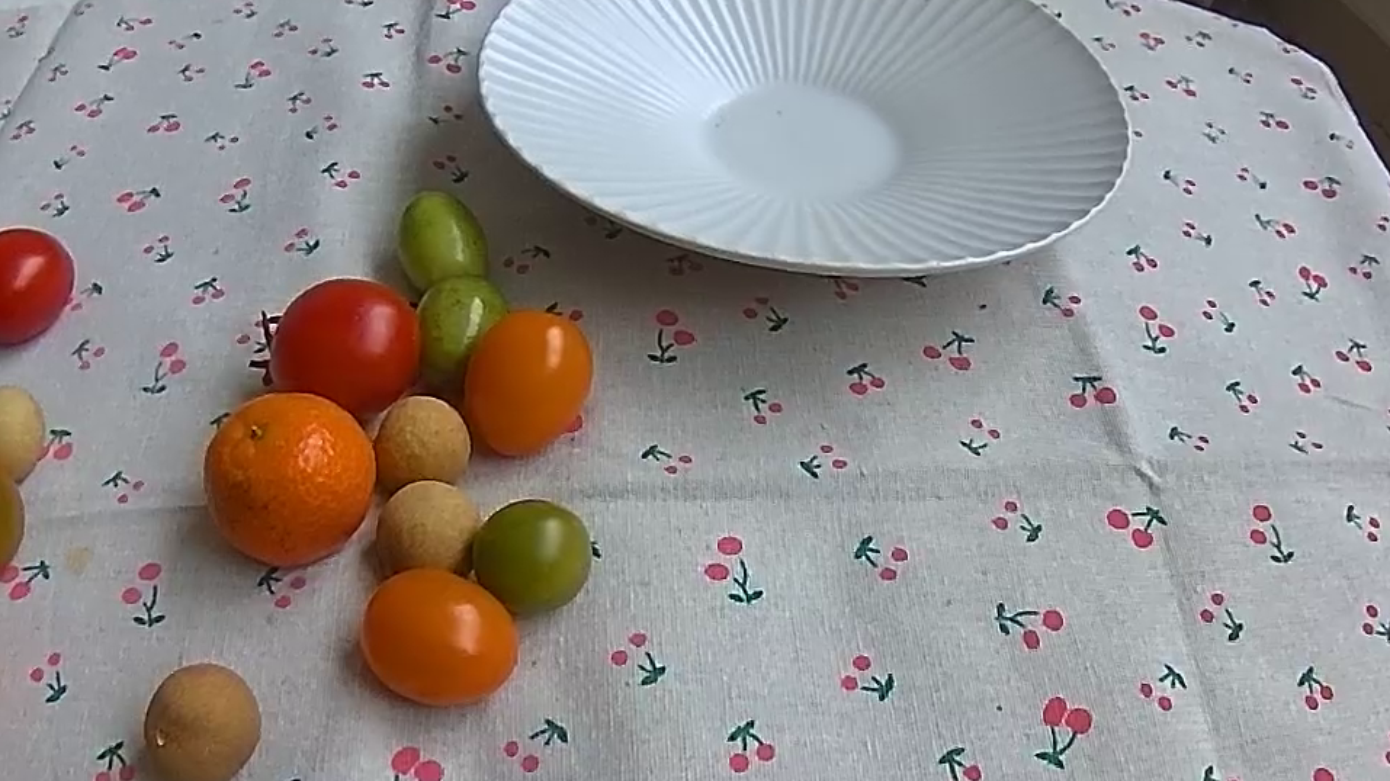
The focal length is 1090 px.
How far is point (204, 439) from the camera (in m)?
0.280
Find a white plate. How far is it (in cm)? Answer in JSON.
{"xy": [786, 95], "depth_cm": 36.7}
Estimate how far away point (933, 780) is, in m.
0.237
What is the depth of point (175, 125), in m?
0.360
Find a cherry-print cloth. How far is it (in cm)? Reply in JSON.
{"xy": [1199, 508], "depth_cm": 27.8}
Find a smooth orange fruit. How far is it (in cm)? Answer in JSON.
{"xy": [286, 469], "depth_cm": 23.6}
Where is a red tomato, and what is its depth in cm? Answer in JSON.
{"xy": [350, 337], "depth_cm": 26.3}
